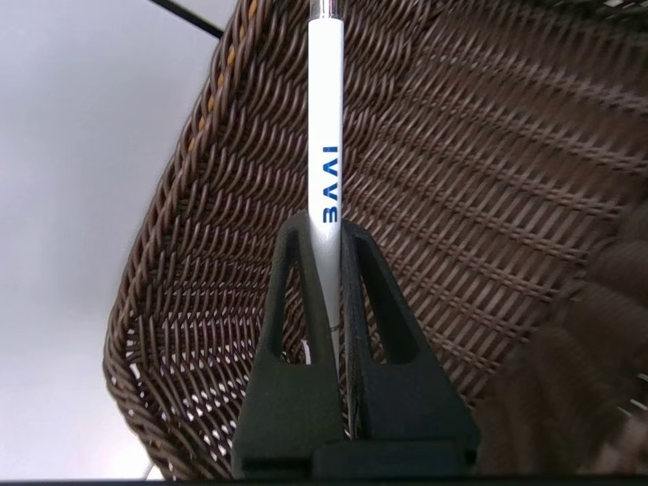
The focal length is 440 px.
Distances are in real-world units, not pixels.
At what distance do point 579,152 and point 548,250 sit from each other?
0.044m

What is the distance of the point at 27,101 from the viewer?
15.3 cm

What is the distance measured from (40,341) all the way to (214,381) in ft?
0.309

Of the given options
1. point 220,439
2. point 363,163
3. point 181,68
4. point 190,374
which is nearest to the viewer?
point 181,68

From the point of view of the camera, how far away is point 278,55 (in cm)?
19.0

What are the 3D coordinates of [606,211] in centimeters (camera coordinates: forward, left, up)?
(18.7, -11.6, 1.3)

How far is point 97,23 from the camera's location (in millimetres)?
151

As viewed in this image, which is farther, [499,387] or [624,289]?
[499,387]

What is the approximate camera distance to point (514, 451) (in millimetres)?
152

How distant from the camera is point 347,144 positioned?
24.1 centimetres

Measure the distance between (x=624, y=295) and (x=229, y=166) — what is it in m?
0.162

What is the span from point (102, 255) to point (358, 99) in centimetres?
15.4

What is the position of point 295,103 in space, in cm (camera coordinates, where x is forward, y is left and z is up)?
(20.8, 1.4, 6.6)

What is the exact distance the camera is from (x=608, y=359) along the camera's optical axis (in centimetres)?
13.3

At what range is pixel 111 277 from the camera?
0.222 meters

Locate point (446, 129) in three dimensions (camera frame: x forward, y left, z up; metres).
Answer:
(0.225, -0.062, 0.058)

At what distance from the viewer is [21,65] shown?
146mm

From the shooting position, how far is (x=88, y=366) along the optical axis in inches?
9.78

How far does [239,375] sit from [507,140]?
185 mm

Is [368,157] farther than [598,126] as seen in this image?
Yes

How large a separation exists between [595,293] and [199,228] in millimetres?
170

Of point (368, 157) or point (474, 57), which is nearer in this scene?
point (474, 57)

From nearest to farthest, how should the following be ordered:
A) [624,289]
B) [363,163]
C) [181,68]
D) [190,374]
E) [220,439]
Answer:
1. [624,289]
2. [181,68]
3. [220,439]
4. [190,374]
5. [363,163]
